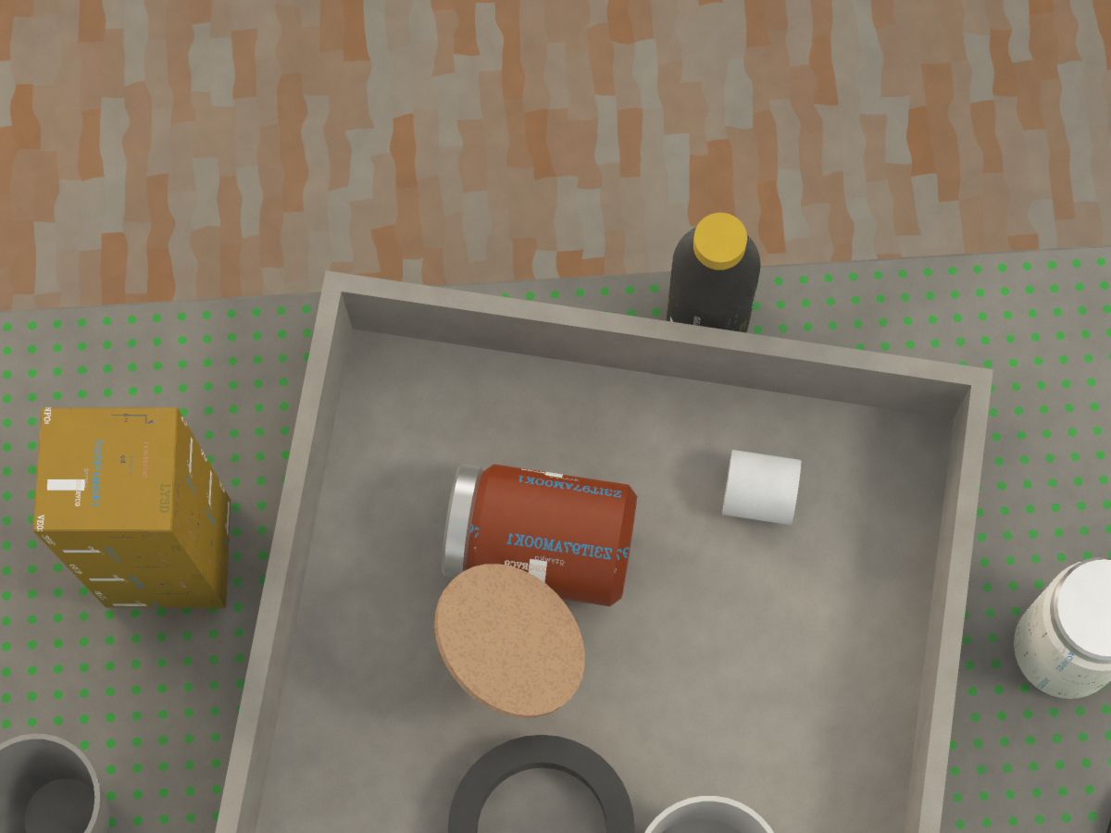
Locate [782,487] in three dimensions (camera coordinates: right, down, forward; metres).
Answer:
(0.135, 0.042, 1.445)

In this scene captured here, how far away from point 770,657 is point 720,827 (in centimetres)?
10.7

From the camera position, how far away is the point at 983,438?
141.8 centimetres

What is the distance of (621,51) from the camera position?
2.565m

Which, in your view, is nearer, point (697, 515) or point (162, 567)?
point (162, 567)

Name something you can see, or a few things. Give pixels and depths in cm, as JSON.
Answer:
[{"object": "bottle", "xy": [714, 275], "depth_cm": 139.4}, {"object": "box", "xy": [132, 506], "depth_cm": 127.9}]

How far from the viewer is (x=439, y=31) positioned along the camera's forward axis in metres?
2.574

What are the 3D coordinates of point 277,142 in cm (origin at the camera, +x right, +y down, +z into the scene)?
(-29.1, -28.7, 254.1)

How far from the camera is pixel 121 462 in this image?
4.219ft

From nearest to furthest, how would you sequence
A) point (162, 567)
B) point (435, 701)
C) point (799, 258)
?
point (162, 567) < point (435, 701) < point (799, 258)

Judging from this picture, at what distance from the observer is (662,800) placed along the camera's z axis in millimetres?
1434

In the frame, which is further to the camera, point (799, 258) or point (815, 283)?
point (799, 258)

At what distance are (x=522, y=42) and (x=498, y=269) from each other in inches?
10.08

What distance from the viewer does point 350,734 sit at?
1447mm

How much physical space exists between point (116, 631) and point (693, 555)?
13.88 inches

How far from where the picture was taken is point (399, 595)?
4.822ft

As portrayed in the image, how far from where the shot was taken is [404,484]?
1.489 meters

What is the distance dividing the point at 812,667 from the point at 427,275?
44.17 inches
